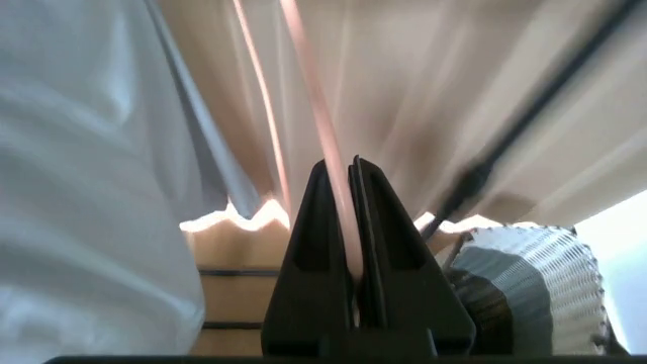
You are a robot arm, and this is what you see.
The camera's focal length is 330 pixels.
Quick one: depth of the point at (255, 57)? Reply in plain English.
Somewhere near 0.582 metres.
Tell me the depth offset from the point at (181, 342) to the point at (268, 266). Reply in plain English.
About 0.374 metres further away.
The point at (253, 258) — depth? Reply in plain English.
Approximately 1.066 metres.
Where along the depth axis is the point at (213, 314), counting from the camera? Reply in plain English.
Around 0.989 metres.
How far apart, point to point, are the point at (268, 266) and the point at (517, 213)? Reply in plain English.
The distance is about 0.809 metres.
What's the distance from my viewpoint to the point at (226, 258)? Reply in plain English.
Roughly 1.059 metres from the viewpoint.
